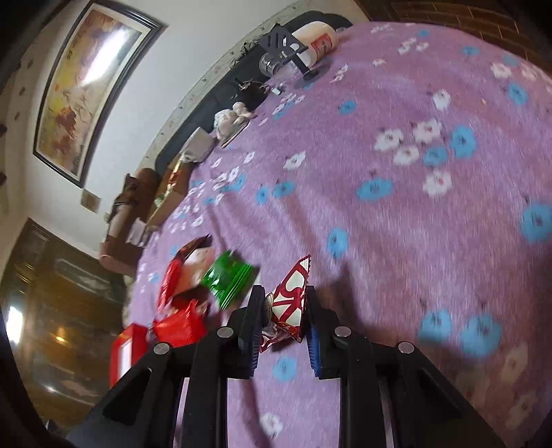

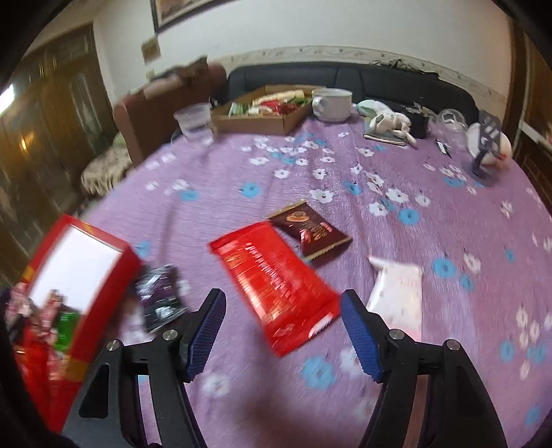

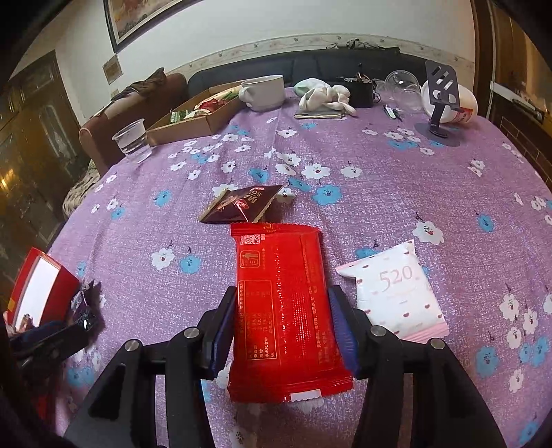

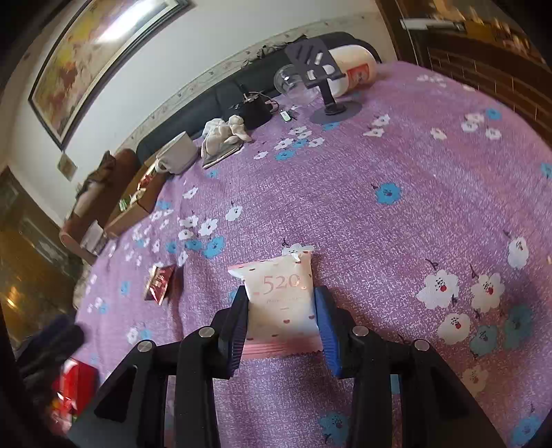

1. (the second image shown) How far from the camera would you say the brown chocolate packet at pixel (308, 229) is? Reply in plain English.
The distance from the camera to the brown chocolate packet at pixel (308, 229) is 179 mm.
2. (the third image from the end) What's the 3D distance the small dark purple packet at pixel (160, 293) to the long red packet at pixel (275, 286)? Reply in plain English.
The direct distance between the small dark purple packet at pixel (160, 293) and the long red packet at pixel (275, 286) works out to 93 mm.
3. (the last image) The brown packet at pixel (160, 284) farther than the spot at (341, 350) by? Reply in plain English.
How much farther the brown packet at pixel (160, 284) is than the spot at (341, 350) from the camera: 129 mm.
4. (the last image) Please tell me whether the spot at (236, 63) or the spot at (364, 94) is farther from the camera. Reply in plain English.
Of the spot at (236, 63) and the spot at (364, 94), the more remote from the camera is the spot at (236, 63).
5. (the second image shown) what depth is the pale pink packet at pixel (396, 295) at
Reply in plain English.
The depth at the pale pink packet at pixel (396, 295) is 131 mm.
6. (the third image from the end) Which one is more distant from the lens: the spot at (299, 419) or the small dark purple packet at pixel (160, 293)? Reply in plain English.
Ranking the spot at (299, 419) and the small dark purple packet at pixel (160, 293) by depth, the farther comes out as the small dark purple packet at pixel (160, 293).
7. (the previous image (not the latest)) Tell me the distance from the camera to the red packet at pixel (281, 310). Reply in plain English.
The camera is separated from the red packet at pixel (281, 310) by 104 mm.
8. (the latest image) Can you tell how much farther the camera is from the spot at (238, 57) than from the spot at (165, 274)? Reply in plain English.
How much farther the spot at (238, 57) is than the spot at (165, 274) from the camera: 832 mm.
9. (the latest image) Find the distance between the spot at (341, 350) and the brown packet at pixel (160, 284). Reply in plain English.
The Euclidean distance from the spot at (341, 350) to the brown packet at pixel (160, 284) measures 198 mm.
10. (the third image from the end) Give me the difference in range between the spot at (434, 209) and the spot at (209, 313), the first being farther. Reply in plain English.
Along the optical axis, the spot at (434, 209) is offset behind the spot at (209, 313) by 109 mm.
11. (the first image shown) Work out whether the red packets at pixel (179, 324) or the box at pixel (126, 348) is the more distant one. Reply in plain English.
Of the red packets at pixel (179, 324) and the box at pixel (126, 348), the more distant from the viewpoint is the box.
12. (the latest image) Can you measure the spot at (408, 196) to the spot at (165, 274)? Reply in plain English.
The real-world distance between the spot at (408, 196) and the spot at (165, 274) is approximately 240 mm.
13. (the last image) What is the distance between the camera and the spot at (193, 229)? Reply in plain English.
The range from the camera to the spot at (193, 229) is 232 mm.
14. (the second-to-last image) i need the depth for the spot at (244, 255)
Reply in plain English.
The depth at the spot at (244, 255) is 126 mm.
